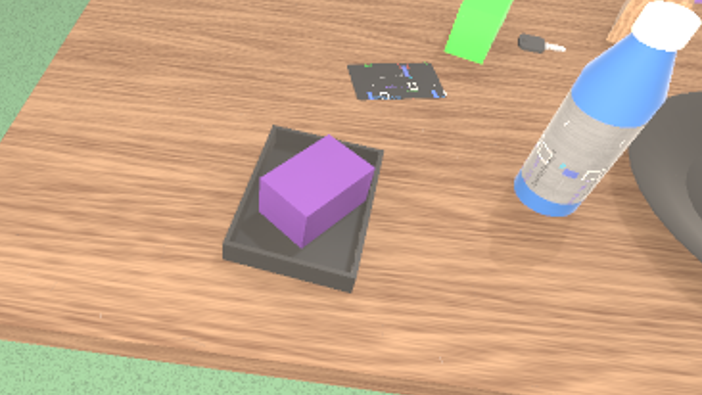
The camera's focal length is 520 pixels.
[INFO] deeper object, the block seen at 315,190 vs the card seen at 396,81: The card
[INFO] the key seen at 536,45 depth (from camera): 590mm
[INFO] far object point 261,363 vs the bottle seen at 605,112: The bottle seen at 605,112
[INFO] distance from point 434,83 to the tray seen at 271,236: 247mm
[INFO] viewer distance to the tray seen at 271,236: 367mm
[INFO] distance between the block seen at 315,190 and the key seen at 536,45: 351mm
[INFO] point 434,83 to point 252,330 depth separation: 205mm
